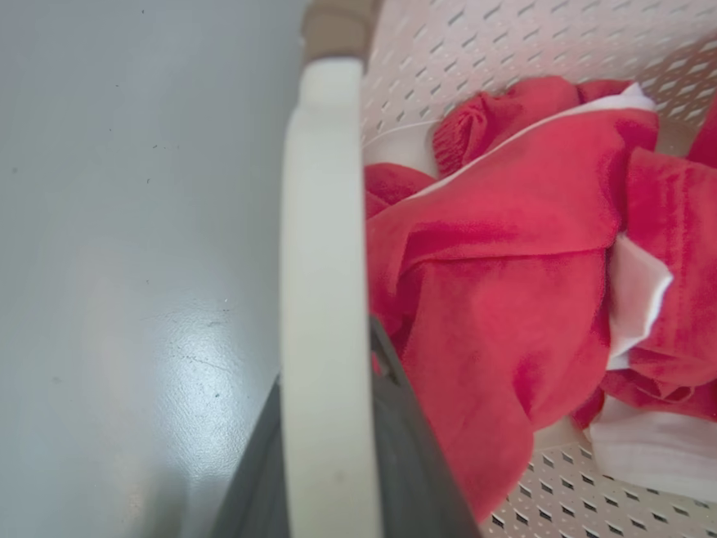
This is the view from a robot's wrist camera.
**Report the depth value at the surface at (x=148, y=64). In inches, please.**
11.6

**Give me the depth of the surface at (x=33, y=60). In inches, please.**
10.9

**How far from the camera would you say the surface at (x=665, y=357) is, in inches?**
5.8

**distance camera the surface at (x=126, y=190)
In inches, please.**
11.2

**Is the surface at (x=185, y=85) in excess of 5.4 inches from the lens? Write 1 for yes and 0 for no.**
1

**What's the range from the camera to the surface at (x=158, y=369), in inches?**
11.1

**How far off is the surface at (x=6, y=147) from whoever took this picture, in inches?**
10.7

